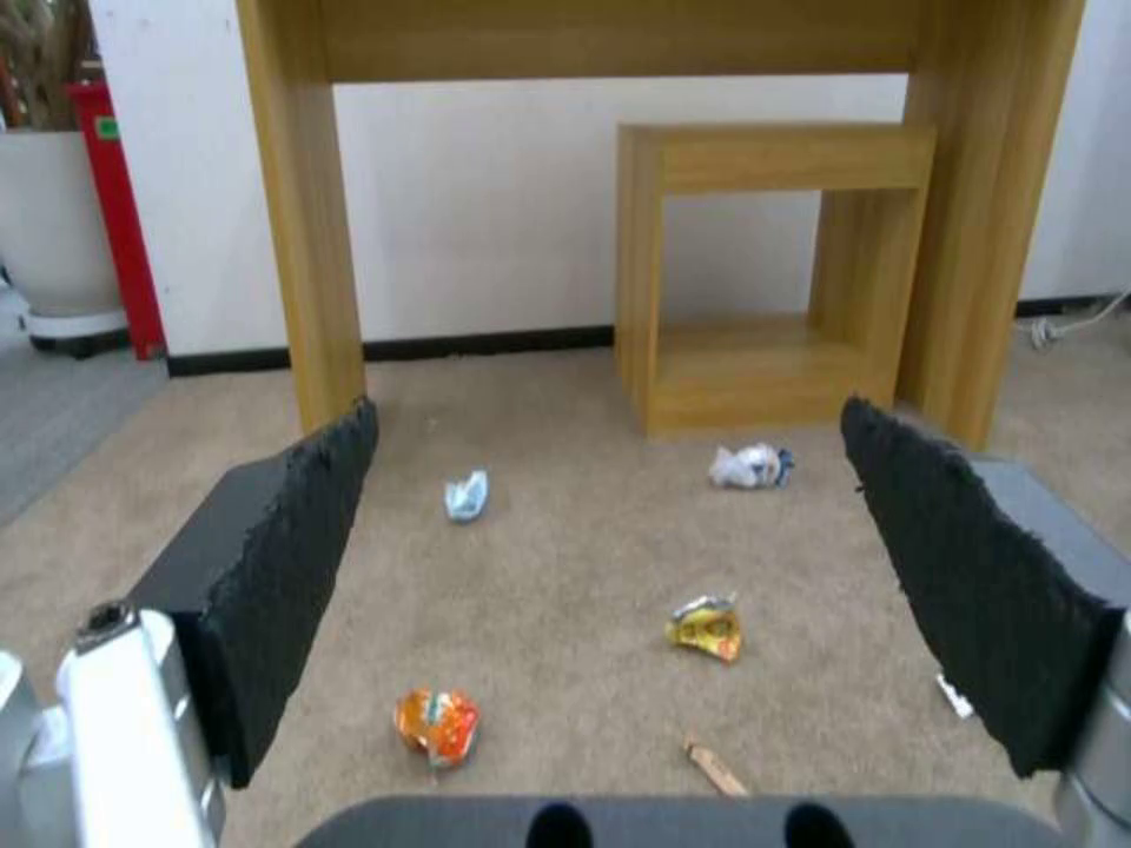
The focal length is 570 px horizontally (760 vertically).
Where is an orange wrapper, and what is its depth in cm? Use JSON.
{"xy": [437, 722], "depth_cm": 63.7}
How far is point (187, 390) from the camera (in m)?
1.474
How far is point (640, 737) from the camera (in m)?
0.657
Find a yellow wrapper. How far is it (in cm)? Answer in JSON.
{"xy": [705, 625], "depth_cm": 75.1}
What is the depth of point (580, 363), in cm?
156.7
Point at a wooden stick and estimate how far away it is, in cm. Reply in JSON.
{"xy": [705, 757], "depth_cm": 62.6}
